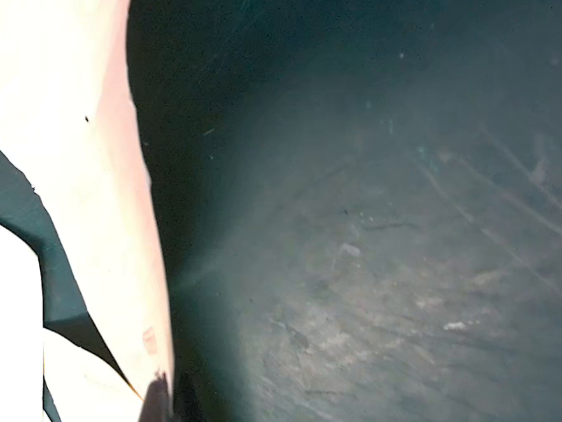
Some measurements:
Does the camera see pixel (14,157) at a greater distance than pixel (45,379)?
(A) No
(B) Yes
A
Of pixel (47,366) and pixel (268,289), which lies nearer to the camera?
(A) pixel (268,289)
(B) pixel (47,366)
A
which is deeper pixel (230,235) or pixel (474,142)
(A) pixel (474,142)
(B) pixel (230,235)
B
